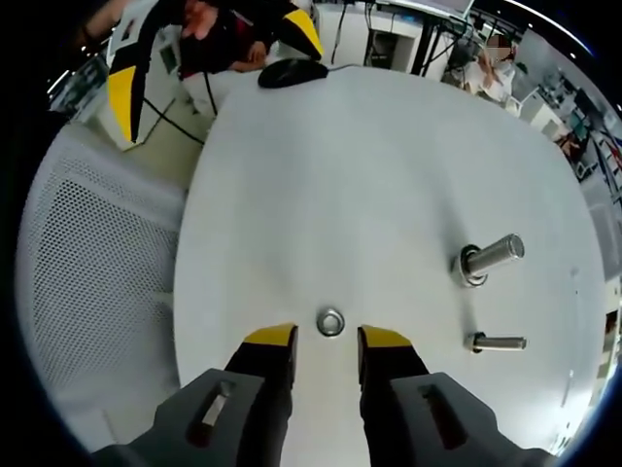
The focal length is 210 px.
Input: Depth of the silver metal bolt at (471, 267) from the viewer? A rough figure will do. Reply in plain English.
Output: Measured from the camera, the silver metal bolt at (471, 267) is 0.13 metres away.
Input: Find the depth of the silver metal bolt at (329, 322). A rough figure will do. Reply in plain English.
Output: Relative to the camera, the silver metal bolt at (329, 322) sits at a depth of 0.14 metres.
